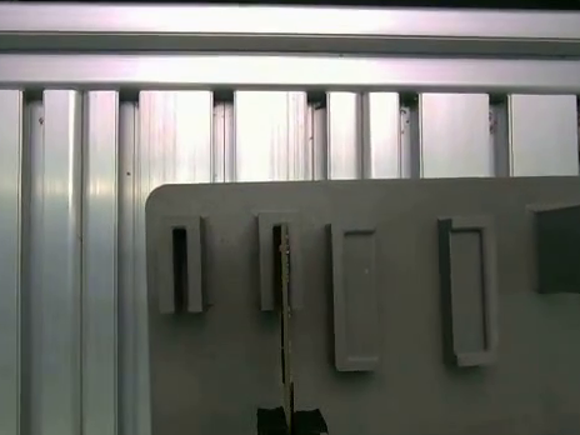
- Need depth of the point at (536, 313) from the camera.
- 21.0 cm
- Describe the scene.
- A dark grey board with a rounded corner lies on a ribbed, silvery metal surface. Several raised rectangular frames stand in a row on the board, some with narrow slots and some wider. A thin brownish strip rises from dark gripper tips at the bottom edge, in front of one of the slotted frames.
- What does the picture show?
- A gripper holds a thin strip over a grey board with raised rectangular slots, set on a ribbed metal surface.
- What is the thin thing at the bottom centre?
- A thin, brownish stick-like piece.
